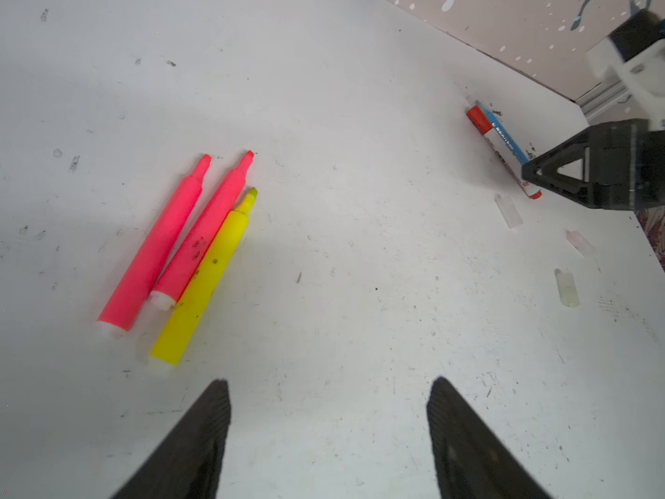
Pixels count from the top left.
How far from the tips of my gripper is the neon pink highlighter near column 158, row 249? Roughly is fine.
=> 14cm
If we only count the gripper's forward direction, how far is the yellow highlighter near column 203, row 277 from the fingertips? Roughly is fine.
=> 9cm
What's the lateral misalignment of the yellow highlighter near column 203, row 277 relative to the jaws? Roughly is fine.
=> left by 7cm
